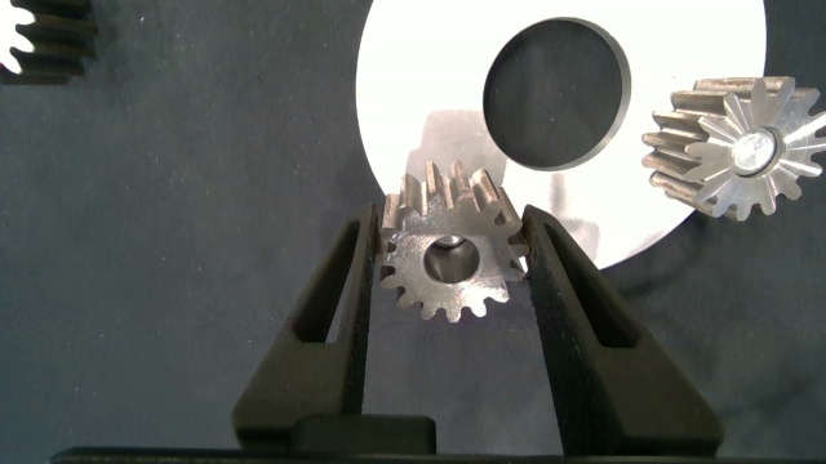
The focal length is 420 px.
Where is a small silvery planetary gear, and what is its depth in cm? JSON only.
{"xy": [736, 143], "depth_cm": 12.0}
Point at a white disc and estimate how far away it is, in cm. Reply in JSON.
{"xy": [680, 40], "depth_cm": 13.6}
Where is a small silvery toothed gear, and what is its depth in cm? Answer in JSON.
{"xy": [47, 27], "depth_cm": 12.9}
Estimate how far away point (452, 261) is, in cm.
12.0
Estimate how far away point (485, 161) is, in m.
0.15
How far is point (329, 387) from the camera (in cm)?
7.0
